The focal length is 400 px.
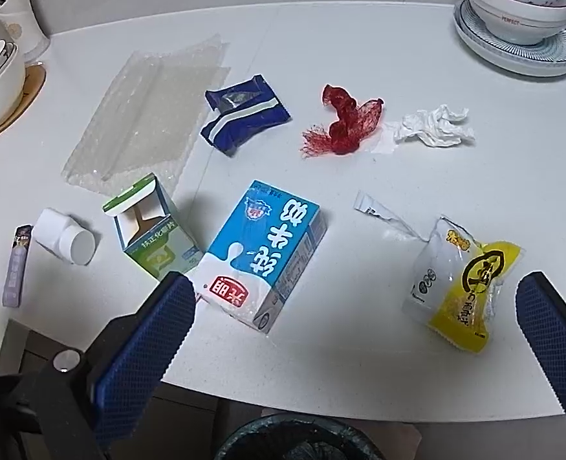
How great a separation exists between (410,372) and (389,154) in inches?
8.22

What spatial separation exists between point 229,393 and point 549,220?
1.021 feet

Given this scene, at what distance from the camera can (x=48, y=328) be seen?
0.355m

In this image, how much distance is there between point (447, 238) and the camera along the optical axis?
0.995 feet

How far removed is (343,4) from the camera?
1.719ft

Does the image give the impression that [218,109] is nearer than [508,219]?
No

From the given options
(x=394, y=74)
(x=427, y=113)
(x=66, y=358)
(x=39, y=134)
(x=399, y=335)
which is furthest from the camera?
(x=39, y=134)

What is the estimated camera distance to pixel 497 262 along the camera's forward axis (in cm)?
27.2

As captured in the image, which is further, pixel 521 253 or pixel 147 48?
pixel 147 48

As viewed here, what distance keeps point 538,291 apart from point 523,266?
242mm

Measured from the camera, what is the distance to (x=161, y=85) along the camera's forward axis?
500 millimetres

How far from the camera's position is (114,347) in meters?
0.081

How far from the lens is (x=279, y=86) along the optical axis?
452 mm

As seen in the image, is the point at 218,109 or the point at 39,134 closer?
the point at 218,109

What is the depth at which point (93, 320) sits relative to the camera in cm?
35.0

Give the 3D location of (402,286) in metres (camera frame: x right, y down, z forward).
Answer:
(0.094, 0.047, 0.309)

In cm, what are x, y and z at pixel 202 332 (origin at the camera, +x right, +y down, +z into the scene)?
(-6.9, 8.6, 32.5)

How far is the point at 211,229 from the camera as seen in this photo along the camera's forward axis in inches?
14.61

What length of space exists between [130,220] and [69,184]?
216mm

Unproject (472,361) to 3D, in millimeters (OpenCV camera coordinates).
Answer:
(136, 104, 265)

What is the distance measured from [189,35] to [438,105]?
0.391 metres

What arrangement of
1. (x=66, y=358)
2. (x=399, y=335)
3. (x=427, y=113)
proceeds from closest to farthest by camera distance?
(x=66, y=358)
(x=399, y=335)
(x=427, y=113)

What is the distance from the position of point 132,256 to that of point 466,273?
261mm
